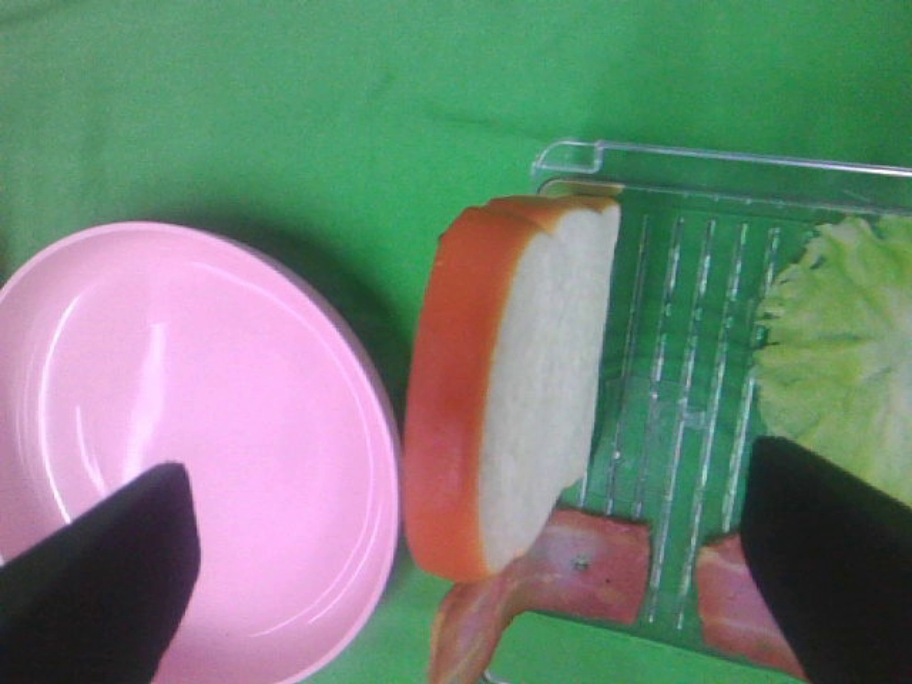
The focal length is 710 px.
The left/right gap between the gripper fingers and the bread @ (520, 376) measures 0.6 inches right.
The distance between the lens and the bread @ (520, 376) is 6.6 inches.
